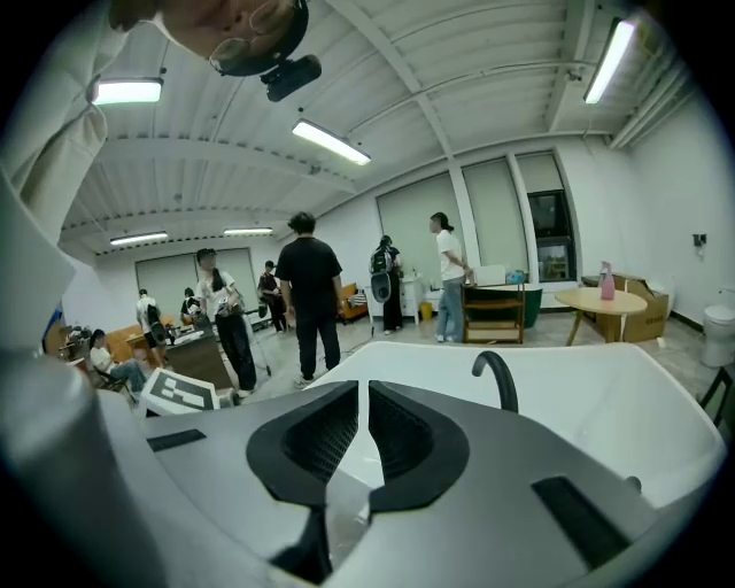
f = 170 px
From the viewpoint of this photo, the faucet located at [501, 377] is 0.2 m away.
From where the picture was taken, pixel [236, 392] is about 1.4 m away.
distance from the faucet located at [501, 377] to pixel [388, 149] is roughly 3.2 m
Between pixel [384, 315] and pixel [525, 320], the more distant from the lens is pixel [384, 315].
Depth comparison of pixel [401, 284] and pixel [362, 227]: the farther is pixel [362, 227].
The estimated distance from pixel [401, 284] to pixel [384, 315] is 0.6 m.
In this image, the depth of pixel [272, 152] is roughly 1.8 m.
